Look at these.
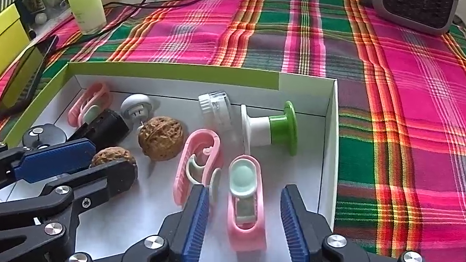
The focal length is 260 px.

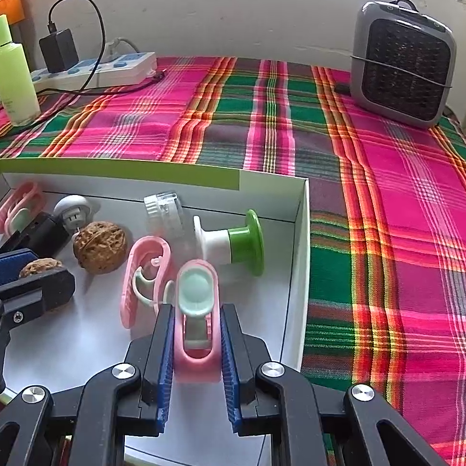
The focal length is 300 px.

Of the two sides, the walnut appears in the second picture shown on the left.
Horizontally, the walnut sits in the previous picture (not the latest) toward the left.
